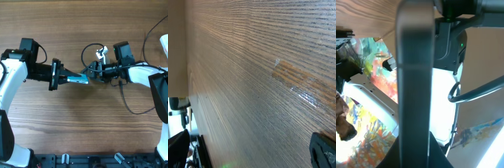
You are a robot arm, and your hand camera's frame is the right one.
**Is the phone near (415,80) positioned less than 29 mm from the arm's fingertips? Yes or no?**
no

